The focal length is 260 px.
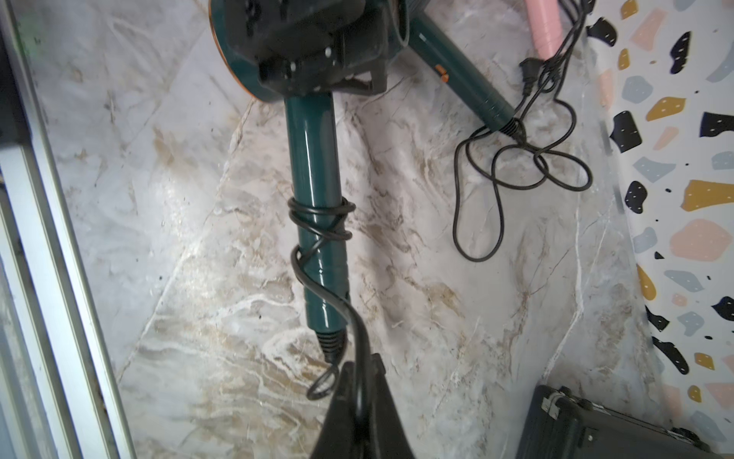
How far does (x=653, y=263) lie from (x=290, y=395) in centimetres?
58.7

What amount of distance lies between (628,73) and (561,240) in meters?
0.262

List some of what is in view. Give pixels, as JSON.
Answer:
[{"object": "cord", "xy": [315, 210]}]

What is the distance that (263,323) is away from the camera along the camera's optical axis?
29.6 centimetres

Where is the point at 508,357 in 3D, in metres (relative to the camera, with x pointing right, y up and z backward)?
(0.206, -0.170, -0.360)

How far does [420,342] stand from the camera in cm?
33.4

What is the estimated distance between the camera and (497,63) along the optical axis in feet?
1.201

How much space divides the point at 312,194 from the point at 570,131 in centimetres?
42.6

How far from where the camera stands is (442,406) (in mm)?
338

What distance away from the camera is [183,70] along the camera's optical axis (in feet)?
0.934

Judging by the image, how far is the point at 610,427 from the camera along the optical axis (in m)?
0.319

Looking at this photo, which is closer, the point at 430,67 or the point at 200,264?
the point at 200,264

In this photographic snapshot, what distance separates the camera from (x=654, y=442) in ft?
1.095

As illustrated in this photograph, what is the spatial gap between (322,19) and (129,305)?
1.055 feet

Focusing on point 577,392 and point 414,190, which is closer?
point 414,190

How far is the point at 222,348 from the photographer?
0.941 feet

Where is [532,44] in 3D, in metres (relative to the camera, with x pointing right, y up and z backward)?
(0.252, 0.252, -0.379)

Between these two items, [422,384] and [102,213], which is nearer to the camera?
[102,213]
